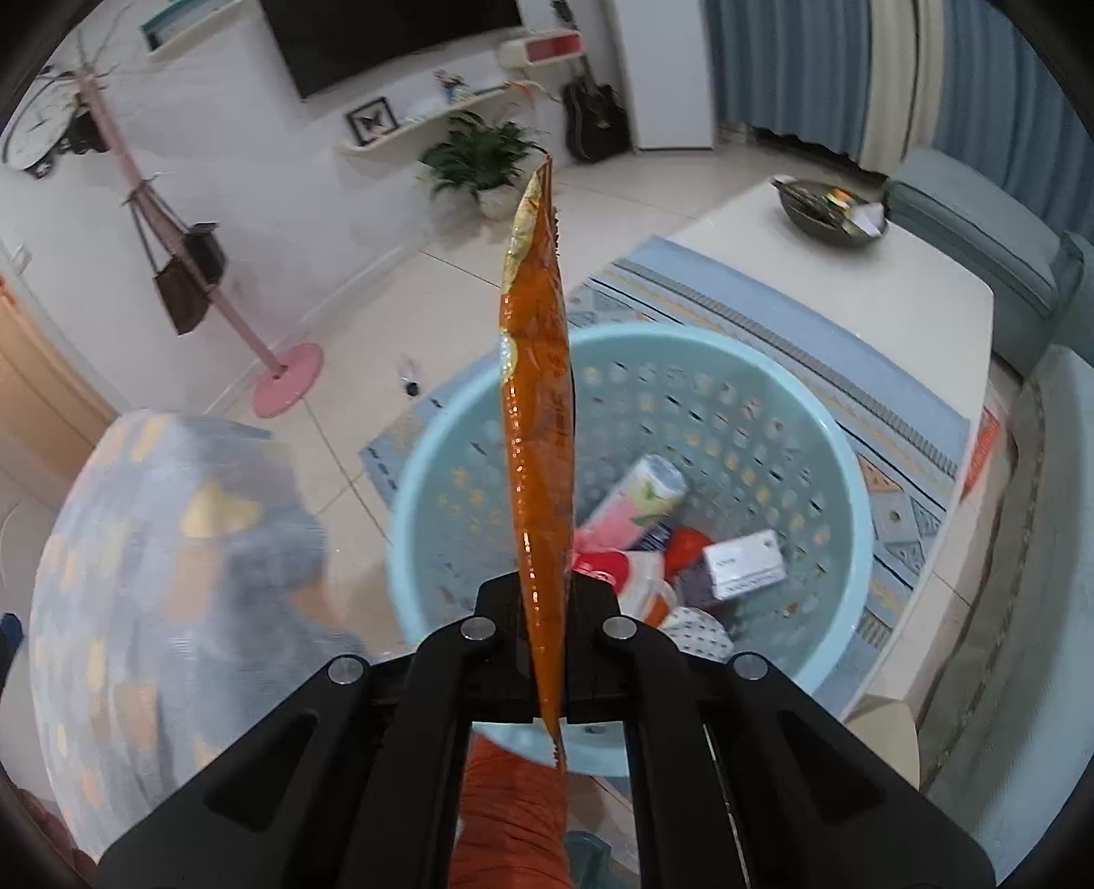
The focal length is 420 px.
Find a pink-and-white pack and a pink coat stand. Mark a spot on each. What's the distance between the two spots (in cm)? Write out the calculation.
Pink-and-white pack: pixel (636, 503), depth ≈ 33.9 cm
Pink coat stand: pixel (288, 390), depth ≈ 135.5 cm
Difference in the image plane ≈ 107.1 cm
Depth difference = 135.5 - 33.9 = 101.6 cm
Straight-line distance = √(difference in the image plane² + depth difference²) = √(107.1² + 101.6²) = 147.6 cm
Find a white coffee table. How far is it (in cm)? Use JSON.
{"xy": [889, 295], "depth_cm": 55.1}
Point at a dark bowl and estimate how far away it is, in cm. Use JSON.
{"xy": [831, 213], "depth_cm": 61.2}
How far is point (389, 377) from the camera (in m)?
1.28
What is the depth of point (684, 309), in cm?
62.2
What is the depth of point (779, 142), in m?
1.74
